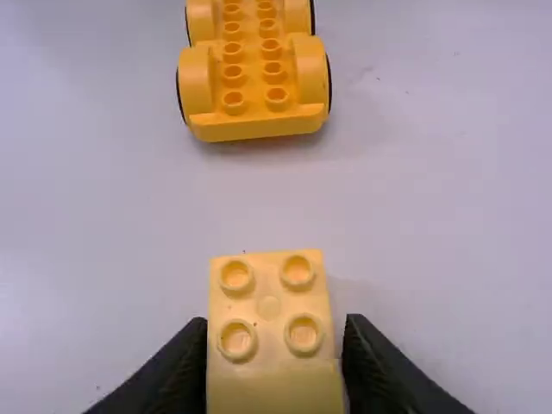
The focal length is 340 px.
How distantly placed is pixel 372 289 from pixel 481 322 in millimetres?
34

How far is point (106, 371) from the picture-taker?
10.0 cm

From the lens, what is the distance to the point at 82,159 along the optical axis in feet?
0.479

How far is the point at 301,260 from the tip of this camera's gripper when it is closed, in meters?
0.022

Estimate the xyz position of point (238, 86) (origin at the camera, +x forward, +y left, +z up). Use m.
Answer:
(0.132, 0.015, 0.049)

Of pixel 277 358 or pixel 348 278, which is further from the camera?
pixel 348 278

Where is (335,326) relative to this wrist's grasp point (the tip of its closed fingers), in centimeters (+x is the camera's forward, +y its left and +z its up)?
(0.9, -1.7, -0.1)

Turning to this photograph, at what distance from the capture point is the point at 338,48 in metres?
0.180

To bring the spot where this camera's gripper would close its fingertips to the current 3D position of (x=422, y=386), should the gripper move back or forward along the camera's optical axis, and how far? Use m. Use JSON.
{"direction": "back", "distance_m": 0.037}

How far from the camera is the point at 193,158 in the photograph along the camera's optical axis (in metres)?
0.143

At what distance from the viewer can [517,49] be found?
0.173 metres

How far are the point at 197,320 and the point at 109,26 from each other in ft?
0.649

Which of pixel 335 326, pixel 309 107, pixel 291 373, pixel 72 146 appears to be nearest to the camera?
pixel 291 373

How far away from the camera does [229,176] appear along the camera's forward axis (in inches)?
5.40

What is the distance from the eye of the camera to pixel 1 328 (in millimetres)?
108

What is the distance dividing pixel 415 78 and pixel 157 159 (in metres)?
0.127

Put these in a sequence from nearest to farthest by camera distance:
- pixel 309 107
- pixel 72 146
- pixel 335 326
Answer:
1. pixel 335 326
2. pixel 309 107
3. pixel 72 146

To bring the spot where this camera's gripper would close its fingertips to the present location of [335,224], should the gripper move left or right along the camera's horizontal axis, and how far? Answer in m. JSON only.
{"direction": "right", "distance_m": 0.021}

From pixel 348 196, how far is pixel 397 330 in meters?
0.051

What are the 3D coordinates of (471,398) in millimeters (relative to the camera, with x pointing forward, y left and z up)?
(92, -53, -52)

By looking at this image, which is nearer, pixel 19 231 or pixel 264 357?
pixel 264 357

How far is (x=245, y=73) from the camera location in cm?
13.1

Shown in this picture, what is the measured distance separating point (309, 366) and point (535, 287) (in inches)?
3.17

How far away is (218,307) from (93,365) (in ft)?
0.154

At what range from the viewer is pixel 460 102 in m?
0.154

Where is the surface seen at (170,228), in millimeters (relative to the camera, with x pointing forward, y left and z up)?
(125, 40, -7)
